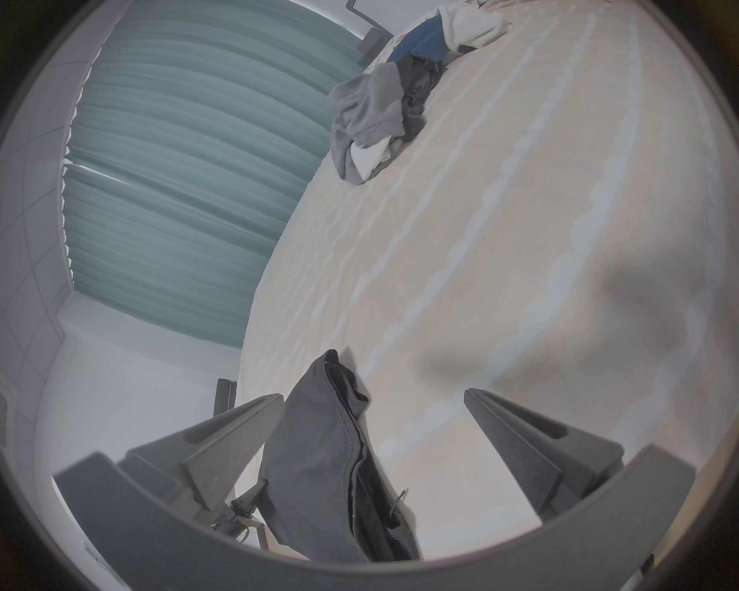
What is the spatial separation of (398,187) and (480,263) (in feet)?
0.57

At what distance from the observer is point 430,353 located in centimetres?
13.9

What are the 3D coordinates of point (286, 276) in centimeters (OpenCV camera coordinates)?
(-26.3, -6.2, 60.9)

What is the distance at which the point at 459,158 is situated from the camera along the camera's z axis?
0.17 m

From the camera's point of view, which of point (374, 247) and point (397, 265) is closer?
point (397, 265)

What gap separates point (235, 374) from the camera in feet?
6.73

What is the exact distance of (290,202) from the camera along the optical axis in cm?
141.5

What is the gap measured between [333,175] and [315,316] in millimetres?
514

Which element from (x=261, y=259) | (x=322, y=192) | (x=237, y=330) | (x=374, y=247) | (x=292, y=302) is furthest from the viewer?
(x=237, y=330)

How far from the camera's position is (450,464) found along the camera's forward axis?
9.7 centimetres

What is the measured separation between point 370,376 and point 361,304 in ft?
0.27

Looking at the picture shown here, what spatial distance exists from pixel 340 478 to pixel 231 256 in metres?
1.92

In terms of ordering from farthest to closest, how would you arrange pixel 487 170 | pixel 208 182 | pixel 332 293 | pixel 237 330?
pixel 237 330
pixel 208 182
pixel 332 293
pixel 487 170

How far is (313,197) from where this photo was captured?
736 millimetres

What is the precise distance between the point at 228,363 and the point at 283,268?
2174 millimetres

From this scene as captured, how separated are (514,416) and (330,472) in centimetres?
19.2

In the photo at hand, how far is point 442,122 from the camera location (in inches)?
8.26

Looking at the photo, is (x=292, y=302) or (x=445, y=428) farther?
(x=292, y=302)

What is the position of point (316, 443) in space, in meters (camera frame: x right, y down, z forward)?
(-0.058, 0.164, 0.189)

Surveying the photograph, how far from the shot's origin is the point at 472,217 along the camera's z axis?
0.14 metres

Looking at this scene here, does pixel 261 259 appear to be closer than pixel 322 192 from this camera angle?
No

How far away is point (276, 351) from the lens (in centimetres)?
45.0

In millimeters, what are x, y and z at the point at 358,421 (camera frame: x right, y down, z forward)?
(-10, 119, 170)
